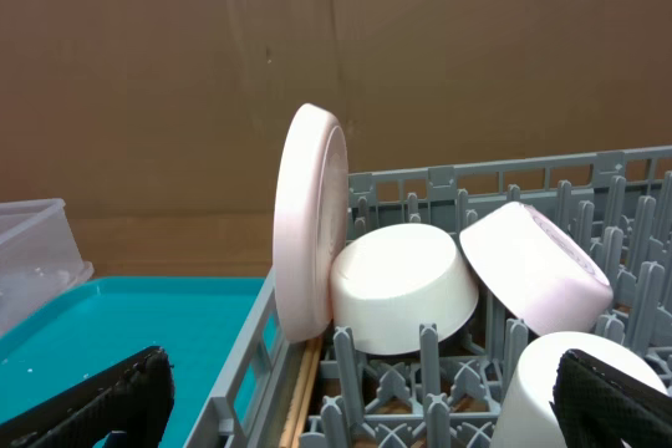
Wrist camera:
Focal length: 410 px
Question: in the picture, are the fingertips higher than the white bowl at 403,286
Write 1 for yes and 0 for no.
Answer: 0.

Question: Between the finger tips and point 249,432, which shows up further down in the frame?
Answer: Point 249,432.

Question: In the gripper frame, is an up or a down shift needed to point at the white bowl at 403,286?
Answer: Down.

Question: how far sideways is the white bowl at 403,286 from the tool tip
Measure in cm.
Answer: Right 2.7 centimeters.

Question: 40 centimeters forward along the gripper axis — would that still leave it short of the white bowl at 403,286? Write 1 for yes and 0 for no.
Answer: 0

